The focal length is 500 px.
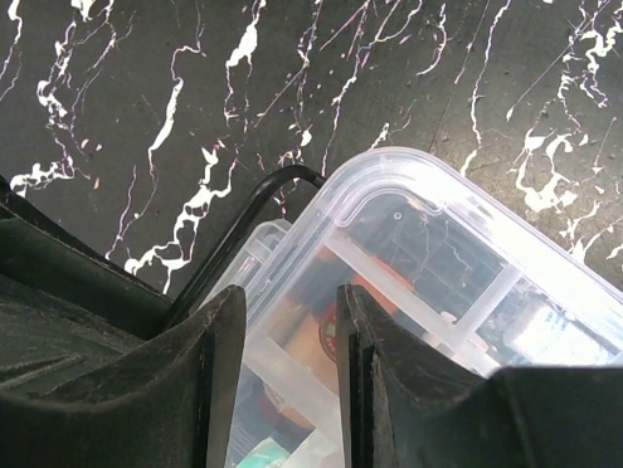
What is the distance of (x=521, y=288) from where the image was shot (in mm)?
140

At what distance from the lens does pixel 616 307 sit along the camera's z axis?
0.134 m

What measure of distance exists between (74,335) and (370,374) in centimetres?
9.4

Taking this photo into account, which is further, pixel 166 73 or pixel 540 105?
pixel 166 73

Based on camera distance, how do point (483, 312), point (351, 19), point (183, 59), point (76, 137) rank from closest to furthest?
point (483, 312), point (351, 19), point (183, 59), point (76, 137)

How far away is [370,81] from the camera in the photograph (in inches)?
10.99

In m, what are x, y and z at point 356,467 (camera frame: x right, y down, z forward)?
(0.010, 0.049, 0.103)

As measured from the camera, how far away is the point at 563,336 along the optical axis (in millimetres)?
138

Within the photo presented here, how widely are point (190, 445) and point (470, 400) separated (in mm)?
57

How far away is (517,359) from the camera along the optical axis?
14.2 centimetres

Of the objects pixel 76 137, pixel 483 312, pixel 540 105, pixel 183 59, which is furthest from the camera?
pixel 76 137

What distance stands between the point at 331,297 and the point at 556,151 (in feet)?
0.538

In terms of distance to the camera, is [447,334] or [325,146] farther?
[325,146]

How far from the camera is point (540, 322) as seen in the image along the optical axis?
0.139m

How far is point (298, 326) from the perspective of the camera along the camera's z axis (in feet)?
0.549

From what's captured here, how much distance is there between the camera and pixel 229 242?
30.5 cm

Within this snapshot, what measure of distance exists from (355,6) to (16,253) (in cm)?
21.7

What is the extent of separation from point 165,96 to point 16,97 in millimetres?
117

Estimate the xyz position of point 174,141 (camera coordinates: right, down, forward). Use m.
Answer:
(-0.086, -0.058, 0.313)

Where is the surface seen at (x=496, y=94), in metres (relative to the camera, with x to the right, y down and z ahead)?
(0.098, -0.074, 0.262)

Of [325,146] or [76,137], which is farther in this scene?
[76,137]

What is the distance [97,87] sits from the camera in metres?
0.327

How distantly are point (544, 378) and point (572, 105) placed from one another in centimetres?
26.0
